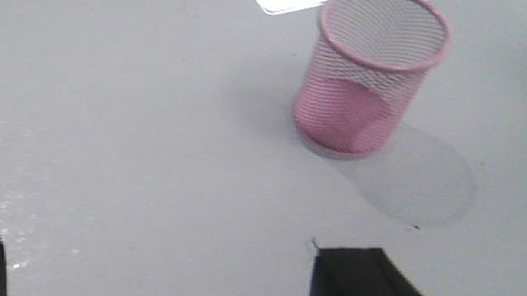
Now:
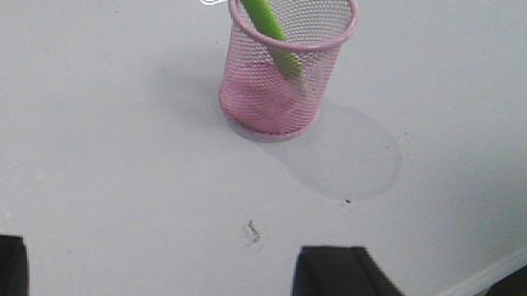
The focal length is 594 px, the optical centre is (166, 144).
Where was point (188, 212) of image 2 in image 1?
[252, 223]
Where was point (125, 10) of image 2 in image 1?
[204, 15]
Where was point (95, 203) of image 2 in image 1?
[159, 203]
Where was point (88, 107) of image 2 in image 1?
[160, 108]
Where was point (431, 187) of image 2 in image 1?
[509, 224]
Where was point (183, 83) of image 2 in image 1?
[257, 92]
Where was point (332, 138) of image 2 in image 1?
[406, 163]
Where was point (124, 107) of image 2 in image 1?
[195, 111]
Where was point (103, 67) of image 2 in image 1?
[178, 70]
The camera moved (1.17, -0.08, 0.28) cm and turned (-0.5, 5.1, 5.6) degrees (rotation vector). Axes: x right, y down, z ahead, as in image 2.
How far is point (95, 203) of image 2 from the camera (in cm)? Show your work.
In image 1: (159, 203)
Lens distortion: small
With the camera's turn undone = (159, 203) rotated by (0.5, -5.1, -5.6) degrees = (112, 201)
Parallax in x = 112 − 95 = 17 px
Pixels from centre = 112 − 166 = -54 px
Depth = (focal length × move right − pixels from centre × move ahead) / parallax = (594 × 1.17 − (-54) × 0.28) / 17 = (694.98 − (-15.12)) / 17 = 710.1 / 17 = 41.8 cm
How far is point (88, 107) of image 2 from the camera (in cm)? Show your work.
In image 1: (160, 108)
Lens distortion: small
With the camera's turn undone = (160, 108) rotated by (0.5, -5.1, -5.6) degrees = (103, 106)
Parallax in x = 103 − 88 = 15 px
Pixels from centre = 103 − 166 = -63 px
Depth = (focal length × move right − pixels from centre × move ahead) / parallax = (594 × 1.17 − (-63) × 0.28) / 15 = (694.98 − (-17.64)) / 15 = 712.62 / 15 = 47.5 cm
